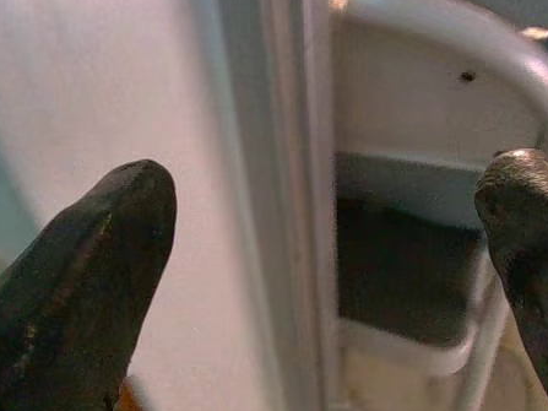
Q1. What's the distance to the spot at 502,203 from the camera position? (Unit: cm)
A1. 9.0 centimeters

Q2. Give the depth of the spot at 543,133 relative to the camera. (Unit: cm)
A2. 24.7 centimeters

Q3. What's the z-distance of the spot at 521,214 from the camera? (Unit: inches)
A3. 3.3 inches

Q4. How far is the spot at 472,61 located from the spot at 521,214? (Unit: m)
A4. 0.154 meters

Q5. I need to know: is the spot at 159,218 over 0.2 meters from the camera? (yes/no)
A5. No

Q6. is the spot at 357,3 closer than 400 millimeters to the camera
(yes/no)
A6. Yes

